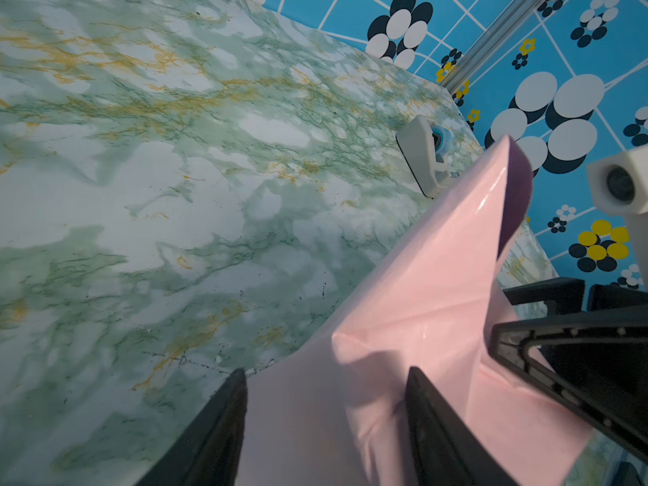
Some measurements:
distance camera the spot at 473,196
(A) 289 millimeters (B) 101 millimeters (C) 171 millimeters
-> B
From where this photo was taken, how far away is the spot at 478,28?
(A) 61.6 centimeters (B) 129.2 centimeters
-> A
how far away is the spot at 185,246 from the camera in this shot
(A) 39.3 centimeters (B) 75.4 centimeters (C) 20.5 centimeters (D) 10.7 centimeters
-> C
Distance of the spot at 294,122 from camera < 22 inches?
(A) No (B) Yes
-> B
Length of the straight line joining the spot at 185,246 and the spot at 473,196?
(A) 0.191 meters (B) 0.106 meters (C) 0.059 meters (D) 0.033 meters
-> A
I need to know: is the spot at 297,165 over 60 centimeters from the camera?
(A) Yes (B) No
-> B
